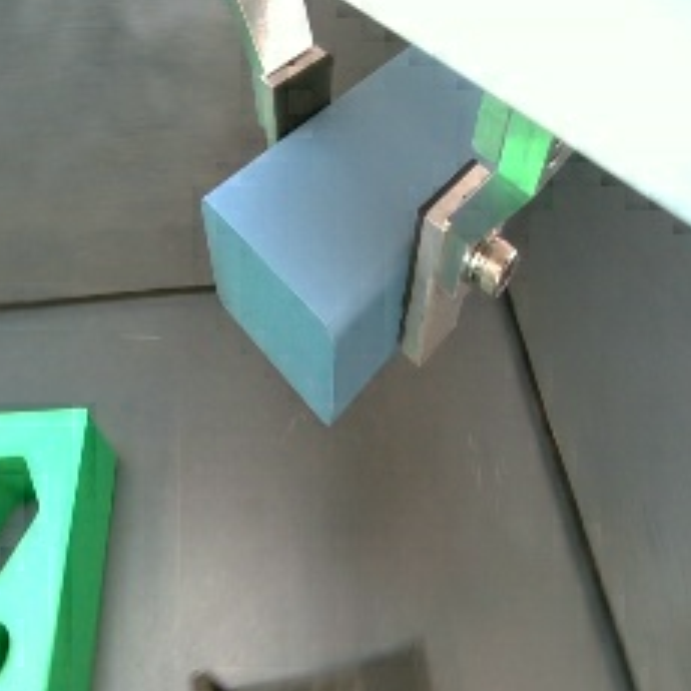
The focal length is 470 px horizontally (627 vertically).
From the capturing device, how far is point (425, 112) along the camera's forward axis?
152mm

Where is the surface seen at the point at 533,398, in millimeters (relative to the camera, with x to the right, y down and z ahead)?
(134, 28, 341)

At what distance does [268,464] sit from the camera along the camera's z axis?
0.30 meters

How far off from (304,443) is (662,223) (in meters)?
0.25

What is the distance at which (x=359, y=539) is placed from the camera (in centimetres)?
28.9

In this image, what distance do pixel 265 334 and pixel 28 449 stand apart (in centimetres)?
19.0

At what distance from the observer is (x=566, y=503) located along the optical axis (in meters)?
0.31

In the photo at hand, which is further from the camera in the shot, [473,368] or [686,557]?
[473,368]

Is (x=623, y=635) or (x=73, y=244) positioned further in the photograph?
(x=73, y=244)

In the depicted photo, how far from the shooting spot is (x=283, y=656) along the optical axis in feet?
0.84

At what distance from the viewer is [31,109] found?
0.31 meters

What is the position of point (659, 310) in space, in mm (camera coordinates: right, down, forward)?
(194, -16, 296)

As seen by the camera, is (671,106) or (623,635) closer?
(671,106)

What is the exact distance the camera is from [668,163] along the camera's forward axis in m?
0.07

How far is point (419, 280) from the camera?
0.399ft

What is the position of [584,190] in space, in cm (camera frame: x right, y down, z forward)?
(17.3, -8.4, 34.7)

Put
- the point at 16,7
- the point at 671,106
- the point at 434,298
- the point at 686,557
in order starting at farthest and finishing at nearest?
the point at 16,7
the point at 686,557
the point at 434,298
the point at 671,106

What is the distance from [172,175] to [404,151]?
0.796 ft

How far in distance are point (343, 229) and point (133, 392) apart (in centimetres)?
24.8

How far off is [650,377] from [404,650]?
0.19 meters

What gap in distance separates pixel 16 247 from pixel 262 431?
20.5 cm

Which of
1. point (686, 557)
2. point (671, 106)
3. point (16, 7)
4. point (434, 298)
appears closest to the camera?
point (671, 106)

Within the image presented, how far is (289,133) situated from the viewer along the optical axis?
0.15 meters
